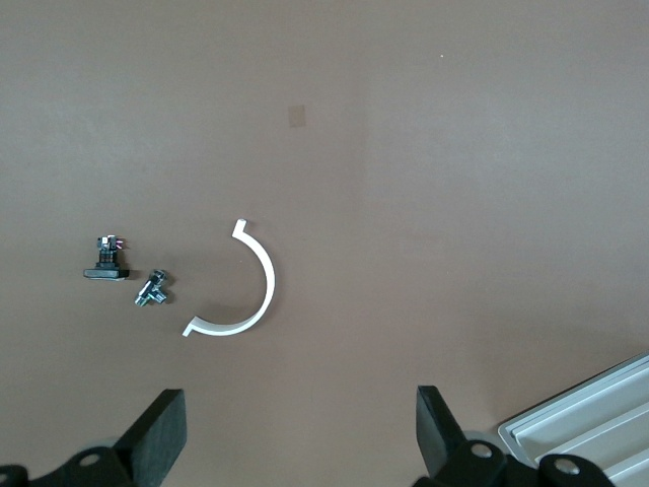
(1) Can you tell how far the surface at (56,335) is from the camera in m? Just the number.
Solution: 0.612
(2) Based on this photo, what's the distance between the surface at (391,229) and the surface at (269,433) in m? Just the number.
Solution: 0.381
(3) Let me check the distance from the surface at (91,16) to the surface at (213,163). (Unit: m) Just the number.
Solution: 0.256
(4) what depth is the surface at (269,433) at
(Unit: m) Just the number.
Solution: 0.632
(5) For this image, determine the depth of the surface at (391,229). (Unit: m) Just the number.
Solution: 0.576
